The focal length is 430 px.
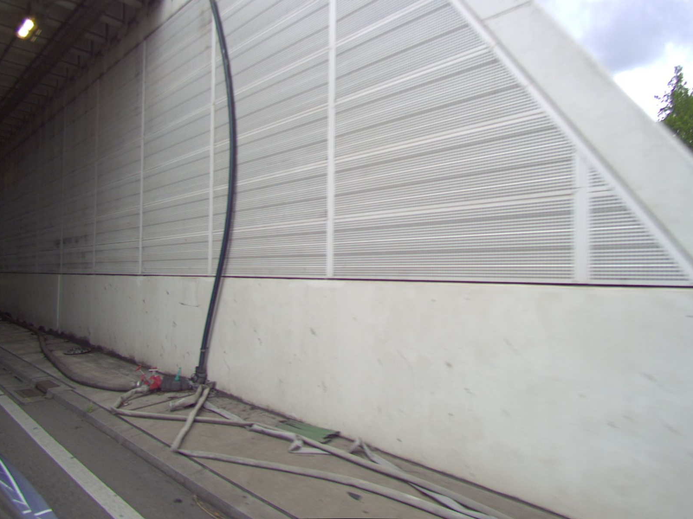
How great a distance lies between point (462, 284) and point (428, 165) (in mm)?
847

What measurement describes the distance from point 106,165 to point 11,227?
7.43 m

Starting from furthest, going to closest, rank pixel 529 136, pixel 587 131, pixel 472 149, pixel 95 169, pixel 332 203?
1. pixel 95 169
2. pixel 332 203
3. pixel 472 149
4. pixel 529 136
5. pixel 587 131

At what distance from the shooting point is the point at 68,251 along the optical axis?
28.6ft

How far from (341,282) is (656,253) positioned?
2.18m

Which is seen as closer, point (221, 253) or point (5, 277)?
point (221, 253)

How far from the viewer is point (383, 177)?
3.31 m

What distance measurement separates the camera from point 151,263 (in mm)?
6107

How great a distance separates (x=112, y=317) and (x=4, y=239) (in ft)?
29.7

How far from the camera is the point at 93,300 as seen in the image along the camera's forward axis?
7744mm

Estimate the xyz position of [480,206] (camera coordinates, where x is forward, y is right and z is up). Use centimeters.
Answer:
(279, 87, 34)

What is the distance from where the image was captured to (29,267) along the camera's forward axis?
10.8m

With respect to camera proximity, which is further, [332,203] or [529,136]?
[332,203]

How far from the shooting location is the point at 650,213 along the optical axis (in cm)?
219

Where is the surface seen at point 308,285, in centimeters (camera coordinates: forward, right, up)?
(390, -35, -23)

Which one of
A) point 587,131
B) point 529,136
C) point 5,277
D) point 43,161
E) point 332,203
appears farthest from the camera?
point 5,277

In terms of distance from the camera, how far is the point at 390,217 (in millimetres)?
3286

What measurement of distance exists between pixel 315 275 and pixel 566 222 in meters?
2.10

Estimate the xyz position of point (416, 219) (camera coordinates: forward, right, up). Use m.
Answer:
(3.13, 0.51, 0.28)

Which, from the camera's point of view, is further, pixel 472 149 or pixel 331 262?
pixel 331 262

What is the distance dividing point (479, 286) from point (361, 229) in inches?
43.7

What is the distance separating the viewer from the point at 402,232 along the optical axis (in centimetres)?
320

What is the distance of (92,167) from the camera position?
791cm
